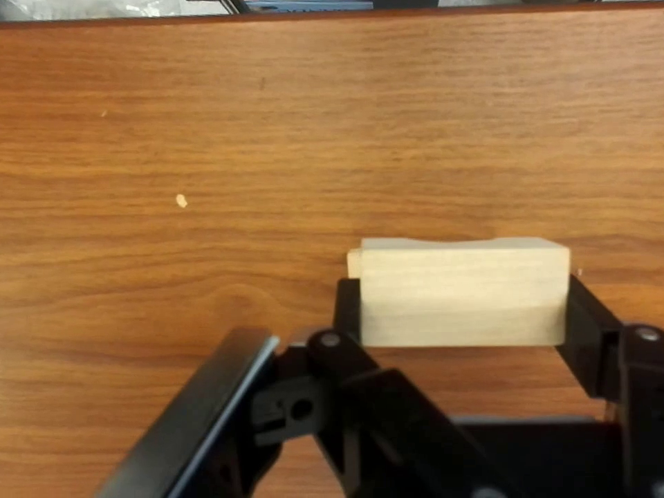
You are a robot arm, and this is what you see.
> I'd like to know which is nearer the camera: the point at (548,290) or the point at (297,160). Tell me briefly.
The point at (548,290), it seems.
> What's the depth to the wooden block at (465,297)? [cm] Tell me briefly.
Approximately 14.9 cm.
> Compared with the point at (574,199), is the point at (407,320) farther from the camera? Yes or no?
no
> What's the as-the-crow-flies distance from the wooden block at (465,297) to the point at (407,320)? [cm] Tell me briefly.
Approximately 1.9 cm.
> Tell me the distance from the viewpoint to the point at (189,195). [cm] Tell me briefly.
Close to 21.9 cm.
> So how far is the point at (548,290) from the point at (575,224)? [cm] Tell me briefly.
About 6.6 cm apart.
> Give an estimate of the distance between the point at (297,160) and the point at (574,199). [cm] Tell me briefly.
Estimated: 11.4 cm.
> Does the point at (594,411) lie beyond 15 cm of the camera? Yes or no?
yes
